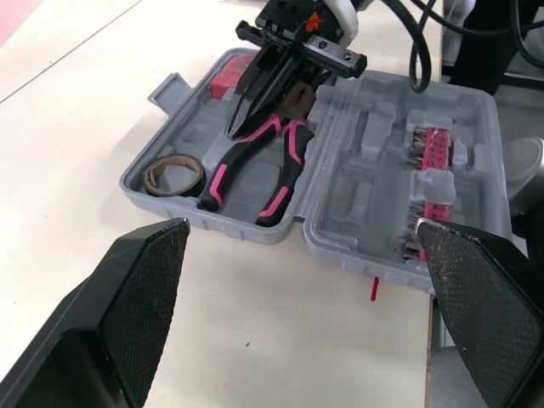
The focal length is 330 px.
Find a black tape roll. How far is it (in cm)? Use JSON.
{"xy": [154, 172], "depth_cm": 24.5}
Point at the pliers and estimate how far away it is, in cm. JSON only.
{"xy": [287, 119], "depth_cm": 26.8}
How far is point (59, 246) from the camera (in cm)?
21.5
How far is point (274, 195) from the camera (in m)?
0.224
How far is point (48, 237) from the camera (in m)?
0.220
